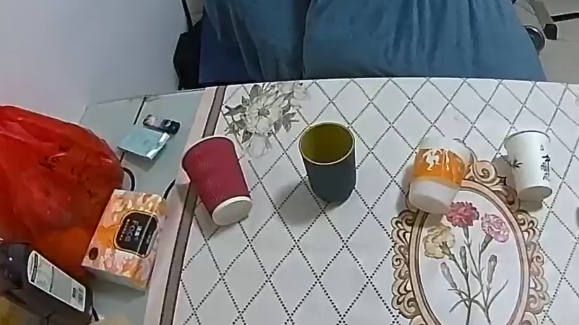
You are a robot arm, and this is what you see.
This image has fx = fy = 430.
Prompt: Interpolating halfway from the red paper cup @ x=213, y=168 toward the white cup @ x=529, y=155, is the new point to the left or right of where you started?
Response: Right

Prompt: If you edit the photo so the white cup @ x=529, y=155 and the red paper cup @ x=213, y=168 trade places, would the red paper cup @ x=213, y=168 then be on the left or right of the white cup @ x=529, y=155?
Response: Right

